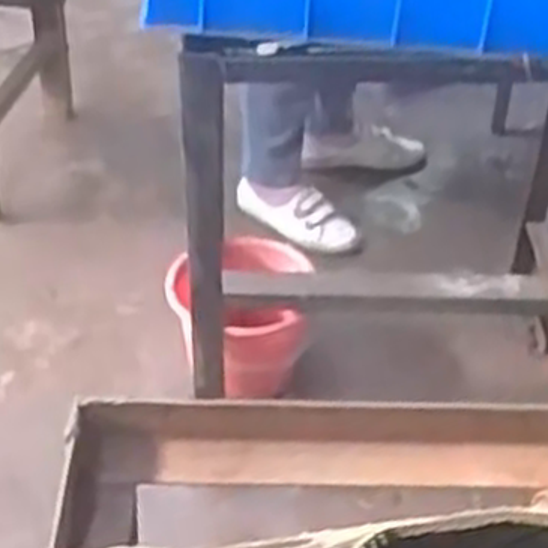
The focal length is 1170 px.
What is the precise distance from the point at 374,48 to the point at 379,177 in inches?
43.85

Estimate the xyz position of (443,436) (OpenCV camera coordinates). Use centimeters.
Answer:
(11.0, 10.5, 75.2)

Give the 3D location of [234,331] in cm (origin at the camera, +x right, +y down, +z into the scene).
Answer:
(-5.2, 7.7, 157.4)

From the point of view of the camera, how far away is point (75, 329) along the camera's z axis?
73.44 inches

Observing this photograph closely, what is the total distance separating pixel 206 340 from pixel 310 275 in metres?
0.20

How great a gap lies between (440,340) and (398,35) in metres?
0.69

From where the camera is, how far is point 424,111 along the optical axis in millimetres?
2465

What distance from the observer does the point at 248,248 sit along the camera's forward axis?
1688 millimetres

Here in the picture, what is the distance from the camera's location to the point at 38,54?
2227 mm

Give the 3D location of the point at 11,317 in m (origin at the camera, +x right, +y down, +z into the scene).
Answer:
(-0.428, 0.071, 1.909)

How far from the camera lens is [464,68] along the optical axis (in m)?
1.17

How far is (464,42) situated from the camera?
114.8 centimetres

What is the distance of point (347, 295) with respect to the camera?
160.3 cm

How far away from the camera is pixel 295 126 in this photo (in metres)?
1.96

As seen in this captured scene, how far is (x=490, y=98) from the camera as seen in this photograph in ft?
7.95

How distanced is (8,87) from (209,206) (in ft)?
3.23
